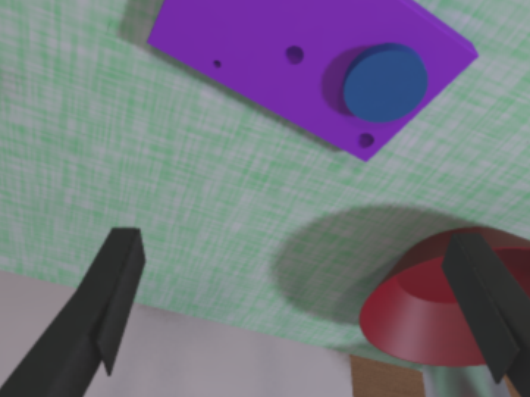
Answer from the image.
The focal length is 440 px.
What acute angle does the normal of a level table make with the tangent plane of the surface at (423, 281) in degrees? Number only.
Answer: 90
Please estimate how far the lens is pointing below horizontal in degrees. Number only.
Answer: 45
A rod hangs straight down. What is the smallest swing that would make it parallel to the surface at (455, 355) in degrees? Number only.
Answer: 37
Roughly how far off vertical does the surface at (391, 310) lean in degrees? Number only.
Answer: 37
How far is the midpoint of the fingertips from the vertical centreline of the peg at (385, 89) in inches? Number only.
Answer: 2
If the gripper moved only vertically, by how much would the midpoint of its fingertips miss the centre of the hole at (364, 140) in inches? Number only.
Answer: 3
